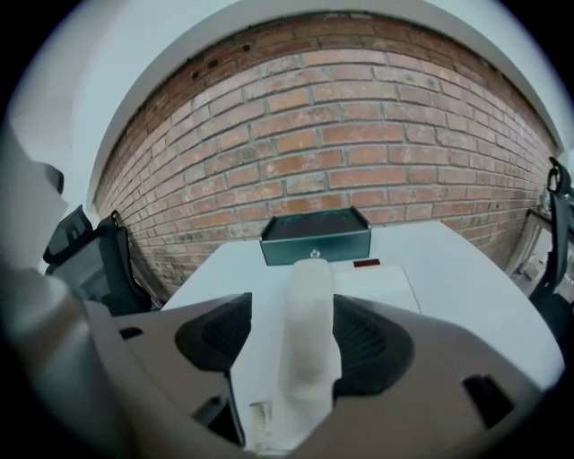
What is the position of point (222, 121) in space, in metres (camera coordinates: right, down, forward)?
(-0.201, -0.326, 0.322)

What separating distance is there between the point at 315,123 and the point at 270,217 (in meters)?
0.303

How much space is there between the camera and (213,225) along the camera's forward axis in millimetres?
492

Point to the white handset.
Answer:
(310, 313)

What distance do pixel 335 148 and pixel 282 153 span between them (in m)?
0.143

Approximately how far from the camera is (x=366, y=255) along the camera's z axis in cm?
27.6

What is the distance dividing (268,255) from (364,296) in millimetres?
226

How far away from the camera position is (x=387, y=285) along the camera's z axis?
0.137m

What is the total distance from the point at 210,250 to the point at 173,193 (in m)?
0.298

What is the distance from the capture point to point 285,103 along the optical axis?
11.16 inches

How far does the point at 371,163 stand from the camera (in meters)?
0.316

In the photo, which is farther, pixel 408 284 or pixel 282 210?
pixel 282 210

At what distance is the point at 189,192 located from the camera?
1.462ft

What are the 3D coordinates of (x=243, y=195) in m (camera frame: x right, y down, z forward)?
(-0.148, -0.108, 0.418)

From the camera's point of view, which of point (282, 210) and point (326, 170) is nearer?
point (326, 170)

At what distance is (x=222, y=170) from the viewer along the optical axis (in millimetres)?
392

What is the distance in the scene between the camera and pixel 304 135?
0.316 metres

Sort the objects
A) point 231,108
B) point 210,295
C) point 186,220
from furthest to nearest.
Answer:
point 186,220
point 231,108
point 210,295
